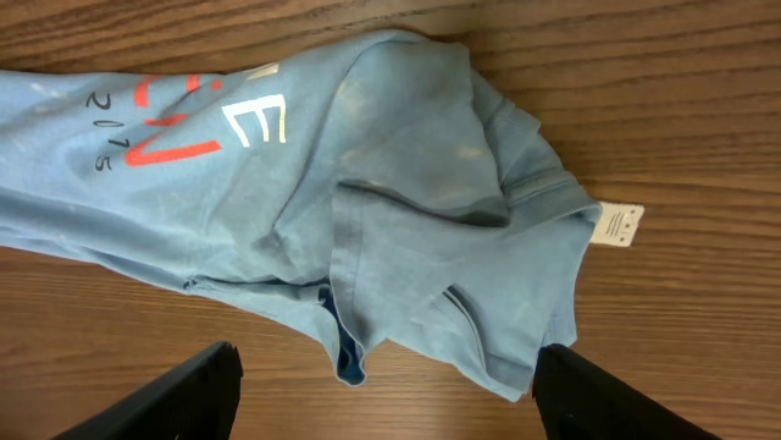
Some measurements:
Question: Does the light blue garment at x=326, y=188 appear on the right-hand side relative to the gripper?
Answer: No.

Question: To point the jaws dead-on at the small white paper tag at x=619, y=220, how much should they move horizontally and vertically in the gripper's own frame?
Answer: 0.129 m to the right, 0.021 m down.

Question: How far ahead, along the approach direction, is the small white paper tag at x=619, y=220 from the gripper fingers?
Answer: Around 0.129 m.

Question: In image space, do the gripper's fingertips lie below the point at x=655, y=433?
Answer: No.

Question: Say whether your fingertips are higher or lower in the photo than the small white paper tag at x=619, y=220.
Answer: Lower.

